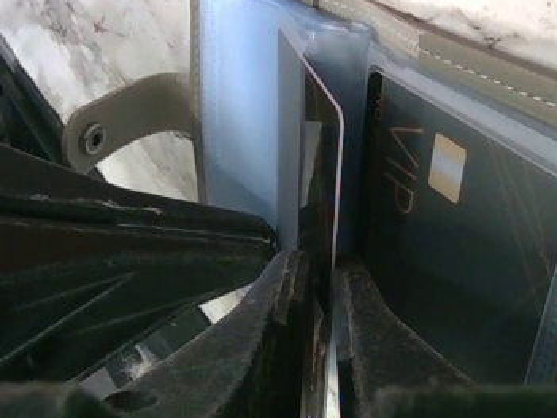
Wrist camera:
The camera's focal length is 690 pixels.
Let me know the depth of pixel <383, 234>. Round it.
6 inches
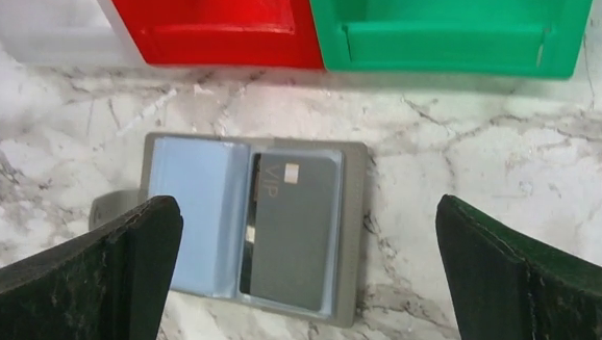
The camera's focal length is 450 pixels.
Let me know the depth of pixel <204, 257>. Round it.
11 inches
